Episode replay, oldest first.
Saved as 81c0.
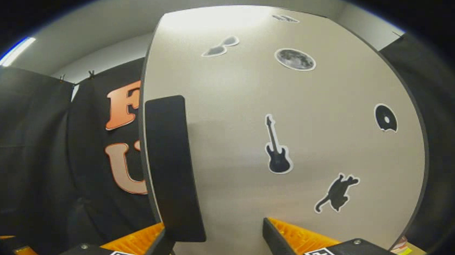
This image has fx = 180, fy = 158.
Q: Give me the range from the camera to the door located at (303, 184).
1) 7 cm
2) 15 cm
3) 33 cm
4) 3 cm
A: 2) 15 cm
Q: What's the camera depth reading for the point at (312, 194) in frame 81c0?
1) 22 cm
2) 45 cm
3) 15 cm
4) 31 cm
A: 3) 15 cm
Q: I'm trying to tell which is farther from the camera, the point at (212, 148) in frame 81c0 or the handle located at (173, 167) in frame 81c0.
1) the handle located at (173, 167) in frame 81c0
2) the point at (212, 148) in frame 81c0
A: 2) the point at (212, 148) in frame 81c0
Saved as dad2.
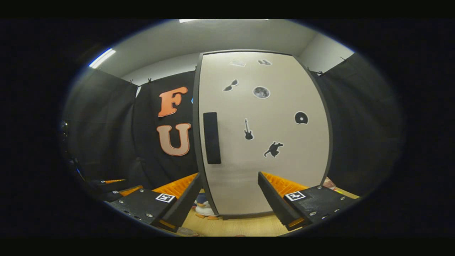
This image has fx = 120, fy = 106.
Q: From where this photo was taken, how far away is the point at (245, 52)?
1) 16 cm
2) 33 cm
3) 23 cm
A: 2) 33 cm
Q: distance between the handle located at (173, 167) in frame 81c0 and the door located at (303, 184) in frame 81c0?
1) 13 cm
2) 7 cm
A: 1) 13 cm
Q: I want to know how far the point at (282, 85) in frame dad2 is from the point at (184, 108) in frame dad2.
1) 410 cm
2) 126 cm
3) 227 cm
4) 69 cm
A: 4) 69 cm
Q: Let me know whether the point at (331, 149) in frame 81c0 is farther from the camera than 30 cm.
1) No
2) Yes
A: 1) No
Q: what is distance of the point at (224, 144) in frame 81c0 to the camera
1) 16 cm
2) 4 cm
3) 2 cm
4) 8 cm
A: 1) 16 cm
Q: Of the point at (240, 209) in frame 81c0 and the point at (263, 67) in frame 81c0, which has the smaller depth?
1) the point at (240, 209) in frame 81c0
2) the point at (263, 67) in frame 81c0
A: 1) the point at (240, 209) in frame 81c0
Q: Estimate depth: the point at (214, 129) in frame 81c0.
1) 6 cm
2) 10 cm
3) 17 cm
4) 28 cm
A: 3) 17 cm
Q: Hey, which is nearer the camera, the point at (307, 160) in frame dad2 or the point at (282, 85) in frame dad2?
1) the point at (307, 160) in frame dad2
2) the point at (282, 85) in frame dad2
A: 1) the point at (307, 160) in frame dad2
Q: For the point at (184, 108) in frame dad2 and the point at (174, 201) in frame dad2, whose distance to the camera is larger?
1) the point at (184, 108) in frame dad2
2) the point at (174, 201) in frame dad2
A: 1) the point at (184, 108) in frame dad2
